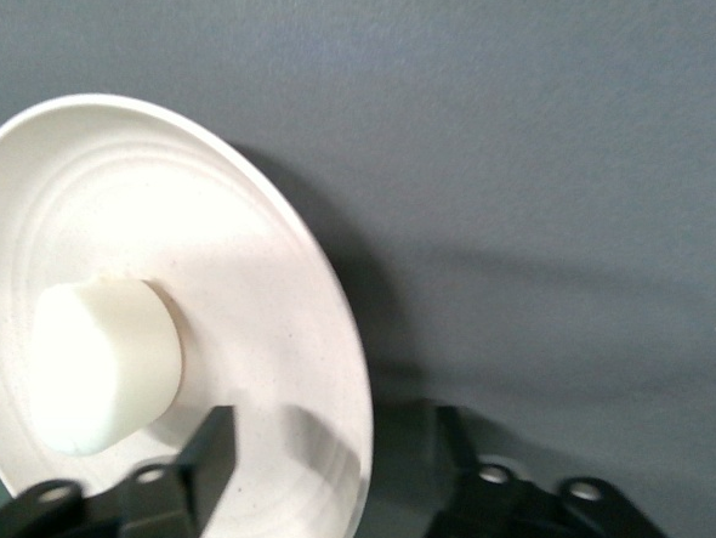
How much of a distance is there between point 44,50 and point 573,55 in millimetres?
197

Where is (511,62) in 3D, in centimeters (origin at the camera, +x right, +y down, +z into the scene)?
(4.3, -5.8, 13.0)

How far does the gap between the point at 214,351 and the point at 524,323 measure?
114 millimetres

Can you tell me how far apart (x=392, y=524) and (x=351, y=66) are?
161 millimetres

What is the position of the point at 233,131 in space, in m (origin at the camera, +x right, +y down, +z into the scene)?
(-0.044, -0.048, 0.165)

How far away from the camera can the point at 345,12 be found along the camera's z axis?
143mm

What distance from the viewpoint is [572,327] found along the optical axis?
138mm

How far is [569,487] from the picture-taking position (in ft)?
0.348

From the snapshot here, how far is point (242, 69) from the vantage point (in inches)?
6.24

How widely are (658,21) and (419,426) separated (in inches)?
5.36

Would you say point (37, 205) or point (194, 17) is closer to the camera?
point (194, 17)

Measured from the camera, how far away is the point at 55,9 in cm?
18.1

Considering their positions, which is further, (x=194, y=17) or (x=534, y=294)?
(x=194, y=17)

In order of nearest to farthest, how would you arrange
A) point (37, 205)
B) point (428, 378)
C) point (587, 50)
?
point (587, 50) < point (428, 378) < point (37, 205)

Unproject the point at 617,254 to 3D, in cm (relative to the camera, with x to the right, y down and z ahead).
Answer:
(7.2, -0.4, 13.0)

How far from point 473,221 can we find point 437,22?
0.192ft

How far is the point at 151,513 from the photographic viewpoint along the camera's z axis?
0.099 meters

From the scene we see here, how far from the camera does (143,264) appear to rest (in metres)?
0.184

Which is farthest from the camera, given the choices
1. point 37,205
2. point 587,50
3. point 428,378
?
point 37,205

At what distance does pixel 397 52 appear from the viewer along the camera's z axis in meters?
0.140

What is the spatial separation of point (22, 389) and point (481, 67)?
0.233 metres

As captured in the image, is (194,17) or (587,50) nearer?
(587,50)

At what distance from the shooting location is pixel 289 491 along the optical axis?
17.7 centimetres
